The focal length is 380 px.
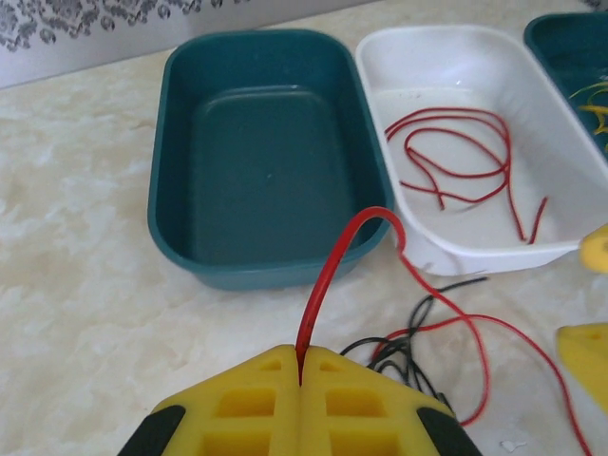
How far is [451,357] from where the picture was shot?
0.264 m

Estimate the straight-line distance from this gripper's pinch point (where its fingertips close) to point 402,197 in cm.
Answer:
18.4

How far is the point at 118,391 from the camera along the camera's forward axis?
9.82 inches

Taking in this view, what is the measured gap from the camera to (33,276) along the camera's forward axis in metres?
0.290

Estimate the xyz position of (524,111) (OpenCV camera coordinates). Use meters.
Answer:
(0.210, -0.111, 0.342)

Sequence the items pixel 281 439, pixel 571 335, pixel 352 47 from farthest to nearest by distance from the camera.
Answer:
pixel 352 47 → pixel 571 335 → pixel 281 439

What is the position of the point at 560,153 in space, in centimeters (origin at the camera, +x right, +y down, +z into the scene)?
(21.7, -6.4, 30.5)

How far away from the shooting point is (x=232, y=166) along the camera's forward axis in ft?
1.130

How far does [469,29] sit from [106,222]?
0.381 metres

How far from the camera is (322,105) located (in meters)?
0.383

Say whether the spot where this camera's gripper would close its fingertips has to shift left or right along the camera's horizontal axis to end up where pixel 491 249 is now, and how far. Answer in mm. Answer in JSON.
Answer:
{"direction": "right", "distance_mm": 122}

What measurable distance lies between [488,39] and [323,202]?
23.2 cm

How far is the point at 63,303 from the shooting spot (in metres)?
0.280

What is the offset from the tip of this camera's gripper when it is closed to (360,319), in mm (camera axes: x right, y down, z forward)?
(46, 31, 184)

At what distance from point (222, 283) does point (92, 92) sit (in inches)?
11.46

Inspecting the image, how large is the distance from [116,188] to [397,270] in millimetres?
255

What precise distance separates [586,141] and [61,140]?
46.0 centimetres

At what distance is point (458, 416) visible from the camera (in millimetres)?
245

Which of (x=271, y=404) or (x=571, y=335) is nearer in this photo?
(x=271, y=404)

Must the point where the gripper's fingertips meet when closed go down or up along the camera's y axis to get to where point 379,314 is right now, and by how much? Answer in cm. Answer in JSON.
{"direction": "down", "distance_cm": 2.8}

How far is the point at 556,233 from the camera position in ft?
1.016

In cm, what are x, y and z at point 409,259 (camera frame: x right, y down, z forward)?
(8.7, 2.2, 28.9)

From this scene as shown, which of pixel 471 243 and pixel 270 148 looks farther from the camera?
pixel 270 148

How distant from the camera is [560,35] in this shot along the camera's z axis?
0.384 m

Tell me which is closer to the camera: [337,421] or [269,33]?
[337,421]

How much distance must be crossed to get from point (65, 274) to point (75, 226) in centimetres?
4.4

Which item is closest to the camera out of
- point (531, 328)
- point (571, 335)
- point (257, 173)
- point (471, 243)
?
point (571, 335)
